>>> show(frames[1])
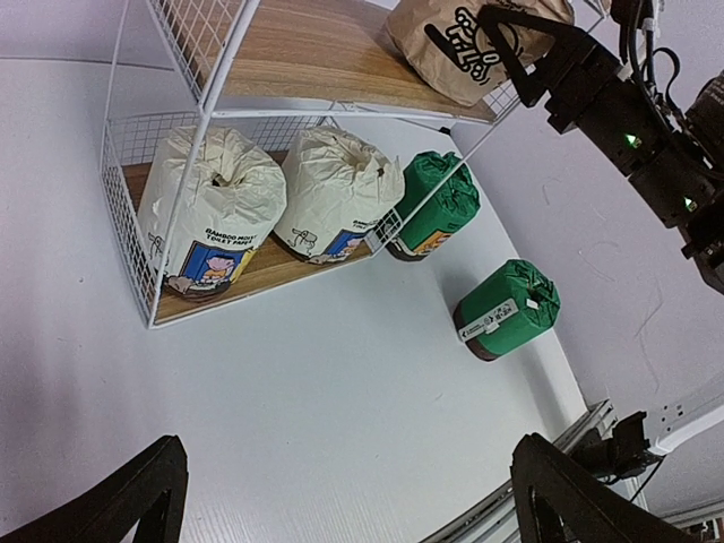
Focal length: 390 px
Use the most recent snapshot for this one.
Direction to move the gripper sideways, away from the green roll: left.
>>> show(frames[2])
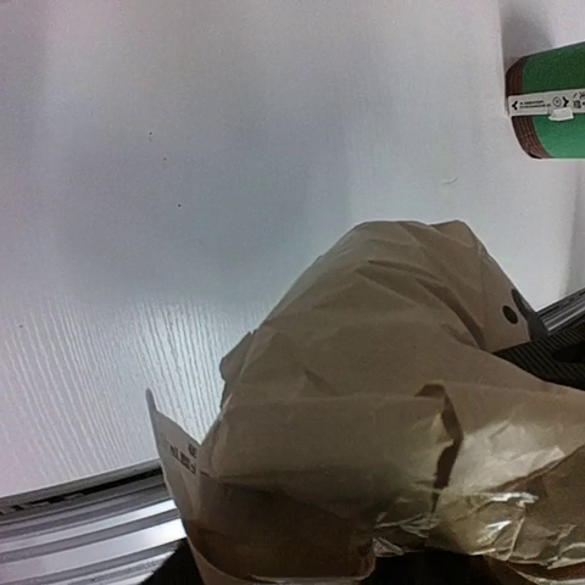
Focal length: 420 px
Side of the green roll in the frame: right.
